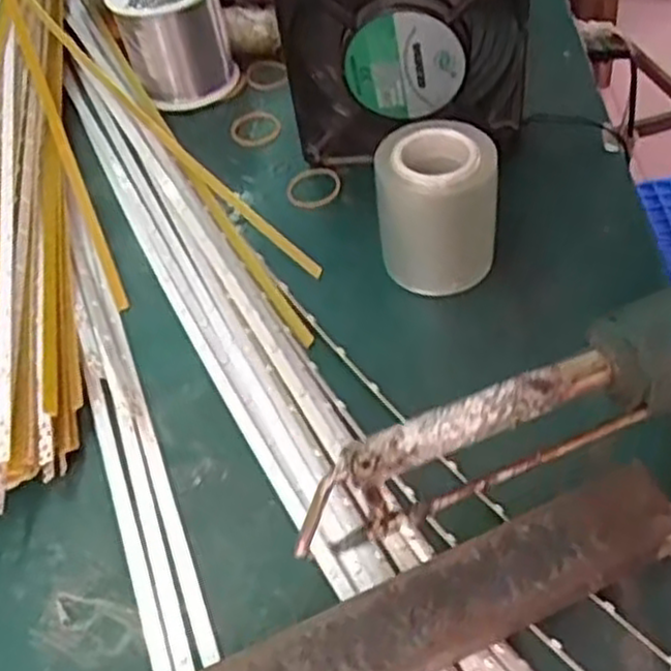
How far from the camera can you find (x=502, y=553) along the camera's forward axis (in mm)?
267

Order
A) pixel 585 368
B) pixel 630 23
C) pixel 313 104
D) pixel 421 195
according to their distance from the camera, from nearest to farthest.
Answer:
1. pixel 585 368
2. pixel 421 195
3. pixel 313 104
4. pixel 630 23

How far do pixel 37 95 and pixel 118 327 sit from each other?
0.588 ft

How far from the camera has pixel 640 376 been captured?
23.3cm

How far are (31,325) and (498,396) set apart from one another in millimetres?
226

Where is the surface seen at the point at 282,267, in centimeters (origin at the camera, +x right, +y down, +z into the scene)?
(-2.6, -3.4, 39.9)

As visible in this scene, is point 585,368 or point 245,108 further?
point 245,108

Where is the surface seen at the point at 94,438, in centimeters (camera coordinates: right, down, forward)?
(-10.1, 4.3, 34.4)

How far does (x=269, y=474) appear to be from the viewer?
32.3 centimetres

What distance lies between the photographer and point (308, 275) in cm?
39.6

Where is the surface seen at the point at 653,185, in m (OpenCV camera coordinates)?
(0.447, -0.210, 1.102)

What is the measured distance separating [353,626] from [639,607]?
9.9 centimetres

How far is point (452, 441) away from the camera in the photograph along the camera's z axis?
234 millimetres

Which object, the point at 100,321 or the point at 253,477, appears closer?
the point at 253,477

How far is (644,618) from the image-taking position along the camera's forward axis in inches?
10.62

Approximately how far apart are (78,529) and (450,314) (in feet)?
0.612

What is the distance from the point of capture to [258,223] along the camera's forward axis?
0.410 m

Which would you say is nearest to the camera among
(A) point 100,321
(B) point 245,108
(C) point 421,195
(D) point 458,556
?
(D) point 458,556

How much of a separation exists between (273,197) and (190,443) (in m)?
0.153

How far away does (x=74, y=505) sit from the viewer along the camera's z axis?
0.326 m

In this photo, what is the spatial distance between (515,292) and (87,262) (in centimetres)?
21.4

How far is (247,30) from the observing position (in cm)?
51.7

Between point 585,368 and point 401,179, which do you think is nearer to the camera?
point 585,368
